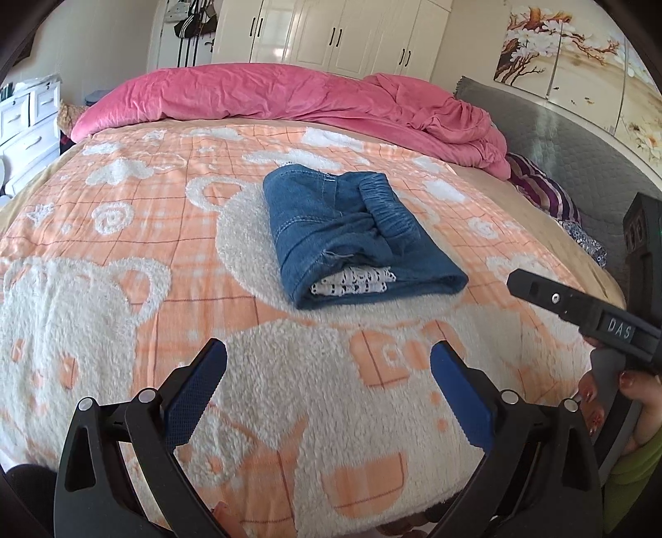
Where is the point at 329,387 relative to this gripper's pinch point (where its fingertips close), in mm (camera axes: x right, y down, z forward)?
(2, 41, 24)

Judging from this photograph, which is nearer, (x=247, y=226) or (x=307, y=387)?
(x=307, y=387)

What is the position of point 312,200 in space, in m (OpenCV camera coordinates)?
(-0.013, -0.062, 0.214)

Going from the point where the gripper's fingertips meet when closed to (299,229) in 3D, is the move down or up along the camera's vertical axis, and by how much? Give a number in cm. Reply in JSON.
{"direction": "up", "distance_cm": 6.7}

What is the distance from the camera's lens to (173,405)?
0.203ft

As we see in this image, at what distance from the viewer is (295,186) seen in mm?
229

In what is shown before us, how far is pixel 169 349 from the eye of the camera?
0.466 feet

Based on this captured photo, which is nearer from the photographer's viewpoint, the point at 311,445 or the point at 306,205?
the point at 311,445

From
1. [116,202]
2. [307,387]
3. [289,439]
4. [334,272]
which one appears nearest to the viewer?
[289,439]

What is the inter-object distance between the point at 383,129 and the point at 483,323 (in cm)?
73.6

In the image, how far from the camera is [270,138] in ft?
1.651

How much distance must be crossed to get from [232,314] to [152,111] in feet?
2.556

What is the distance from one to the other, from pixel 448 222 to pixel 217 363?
393 millimetres

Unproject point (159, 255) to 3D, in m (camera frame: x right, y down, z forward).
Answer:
(-0.157, -0.015, 0.200)

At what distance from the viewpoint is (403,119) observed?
75.2 cm

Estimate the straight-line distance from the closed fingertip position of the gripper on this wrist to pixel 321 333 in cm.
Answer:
5.4

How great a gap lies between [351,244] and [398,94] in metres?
0.952

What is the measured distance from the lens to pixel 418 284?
23.3 centimetres

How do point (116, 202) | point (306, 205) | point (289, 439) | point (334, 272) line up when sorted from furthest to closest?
point (116, 202), point (306, 205), point (334, 272), point (289, 439)

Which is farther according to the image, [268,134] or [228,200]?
[268,134]

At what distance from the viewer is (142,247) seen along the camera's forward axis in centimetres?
20.3

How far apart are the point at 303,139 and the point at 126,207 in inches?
15.96

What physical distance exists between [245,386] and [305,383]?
3.8 cm

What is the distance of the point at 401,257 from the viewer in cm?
23.5

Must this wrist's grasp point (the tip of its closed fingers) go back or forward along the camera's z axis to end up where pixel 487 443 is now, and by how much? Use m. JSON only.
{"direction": "back", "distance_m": 0.078}

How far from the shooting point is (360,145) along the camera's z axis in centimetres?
55.2

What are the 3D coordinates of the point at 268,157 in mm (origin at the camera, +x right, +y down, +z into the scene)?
(-106, -204, 412)
